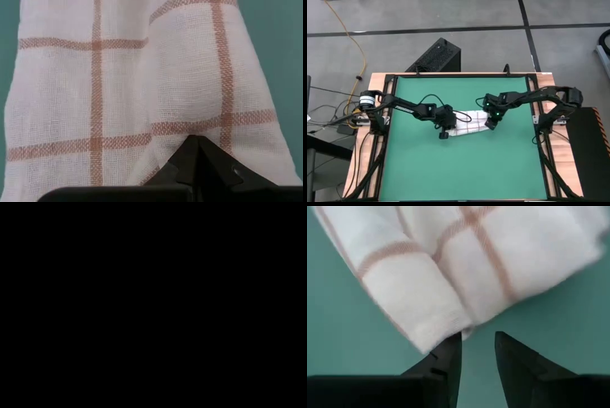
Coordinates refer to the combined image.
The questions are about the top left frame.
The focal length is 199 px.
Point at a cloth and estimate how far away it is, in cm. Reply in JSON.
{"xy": [182, 104], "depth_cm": 10.6}
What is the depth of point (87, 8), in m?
0.13
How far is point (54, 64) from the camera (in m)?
0.12
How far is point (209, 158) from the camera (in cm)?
7.8
